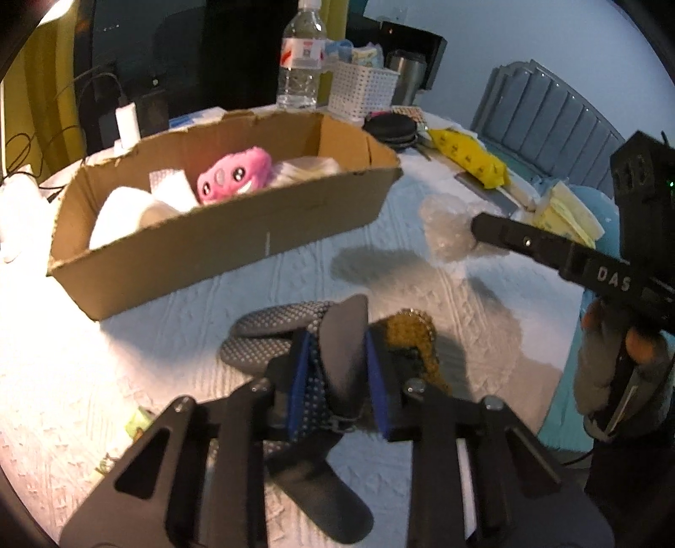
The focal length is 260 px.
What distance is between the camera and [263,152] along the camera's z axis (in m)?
0.189

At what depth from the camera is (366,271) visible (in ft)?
0.654

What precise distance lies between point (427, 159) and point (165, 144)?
0.363m

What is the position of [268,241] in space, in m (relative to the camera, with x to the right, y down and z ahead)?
(-0.046, -0.021, 0.174)

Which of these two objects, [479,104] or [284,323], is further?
[479,104]

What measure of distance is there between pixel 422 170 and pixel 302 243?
23.8 centimetres

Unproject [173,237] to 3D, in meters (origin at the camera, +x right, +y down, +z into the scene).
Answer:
(-0.086, -0.018, 0.118)

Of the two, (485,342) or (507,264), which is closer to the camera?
(485,342)

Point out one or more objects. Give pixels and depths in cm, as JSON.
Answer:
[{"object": "open cardboard box", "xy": [236, 235], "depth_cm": 14.8}, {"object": "brown-gold scrubber", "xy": [411, 337], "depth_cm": 13.3}, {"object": "grey dotted glove", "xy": [270, 337], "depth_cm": 13.8}, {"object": "pink plush", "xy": [234, 175], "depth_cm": 18.4}]

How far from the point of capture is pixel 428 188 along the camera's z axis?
12.03 inches

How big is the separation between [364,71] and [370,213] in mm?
323

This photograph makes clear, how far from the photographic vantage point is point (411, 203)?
0.274 meters

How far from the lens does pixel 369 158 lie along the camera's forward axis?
0.217 meters

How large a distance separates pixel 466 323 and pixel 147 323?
0.767 feet

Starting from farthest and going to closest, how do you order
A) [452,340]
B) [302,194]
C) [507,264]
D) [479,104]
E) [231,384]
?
1. [479,104]
2. [507,264]
3. [452,340]
4. [302,194]
5. [231,384]

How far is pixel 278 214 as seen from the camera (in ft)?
0.505

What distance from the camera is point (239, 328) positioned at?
0.141 metres

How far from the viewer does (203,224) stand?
0.123 metres
